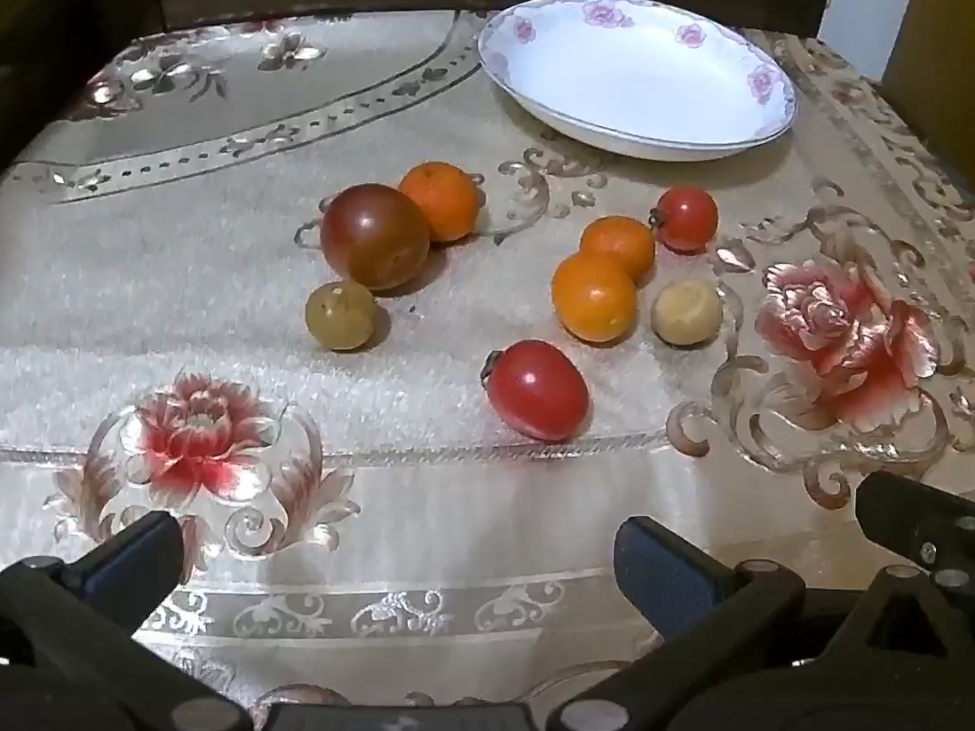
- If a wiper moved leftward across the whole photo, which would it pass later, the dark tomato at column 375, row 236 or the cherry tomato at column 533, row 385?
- The dark tomato.
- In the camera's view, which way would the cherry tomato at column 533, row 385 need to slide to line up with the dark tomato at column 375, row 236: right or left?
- Left.
